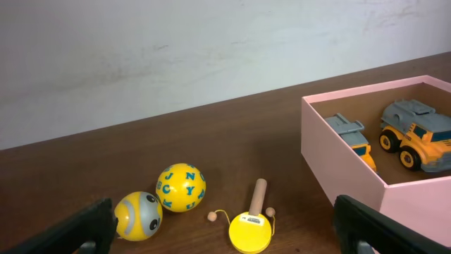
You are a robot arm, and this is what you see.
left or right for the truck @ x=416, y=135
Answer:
right
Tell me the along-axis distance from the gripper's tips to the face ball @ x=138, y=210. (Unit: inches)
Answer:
4.8
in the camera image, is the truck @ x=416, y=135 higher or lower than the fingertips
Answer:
higher
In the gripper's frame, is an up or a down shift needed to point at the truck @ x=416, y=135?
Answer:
down
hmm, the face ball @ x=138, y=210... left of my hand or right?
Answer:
left
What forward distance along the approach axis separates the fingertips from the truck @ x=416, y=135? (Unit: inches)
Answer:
7.5
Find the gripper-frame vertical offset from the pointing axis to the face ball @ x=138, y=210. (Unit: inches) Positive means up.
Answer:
-5.0
